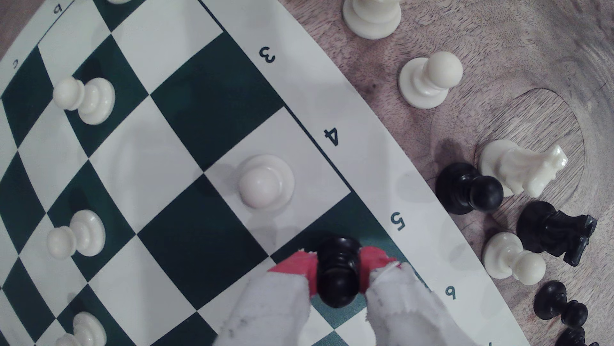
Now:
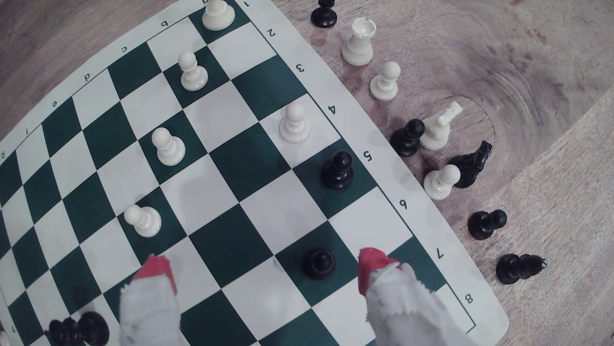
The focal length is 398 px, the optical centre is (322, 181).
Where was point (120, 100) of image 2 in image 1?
[18, 149]
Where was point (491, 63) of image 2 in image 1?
[577, 28]
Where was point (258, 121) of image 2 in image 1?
[203, 172]
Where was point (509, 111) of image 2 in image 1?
[602, 111]
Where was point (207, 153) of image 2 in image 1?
[135, 234]
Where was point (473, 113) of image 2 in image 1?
[560, 119]
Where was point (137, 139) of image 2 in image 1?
[46, 212]
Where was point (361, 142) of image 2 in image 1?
[387, 197]
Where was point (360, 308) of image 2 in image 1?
out of view
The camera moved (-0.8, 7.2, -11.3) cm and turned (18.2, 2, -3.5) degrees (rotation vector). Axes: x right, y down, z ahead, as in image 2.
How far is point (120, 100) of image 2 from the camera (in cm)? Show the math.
In image 1: (18, 149)
Lens distortion: too large to triangulate
Depth by eye ≈ 23.5 cm
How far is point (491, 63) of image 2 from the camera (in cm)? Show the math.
In image 1: (577, 28)
Lens distortion: too large to triangulate
Depth by eye ≈ 26.7 cm
